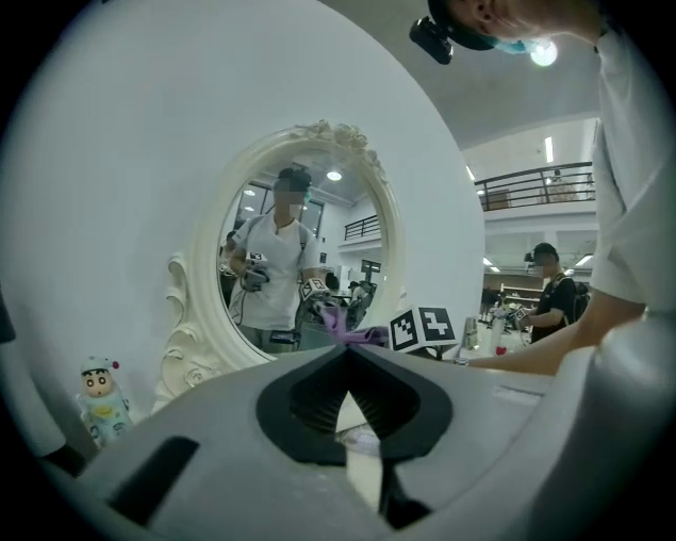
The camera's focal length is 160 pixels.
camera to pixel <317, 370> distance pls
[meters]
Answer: 0.074 meters.
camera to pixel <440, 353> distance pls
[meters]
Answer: 0.198 meters.
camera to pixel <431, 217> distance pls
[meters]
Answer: 0.618 meters.
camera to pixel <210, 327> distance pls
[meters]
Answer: 0.251 meters.
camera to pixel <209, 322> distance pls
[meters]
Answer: 0.250 meters.
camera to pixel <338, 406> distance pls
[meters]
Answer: 0.089 meters.
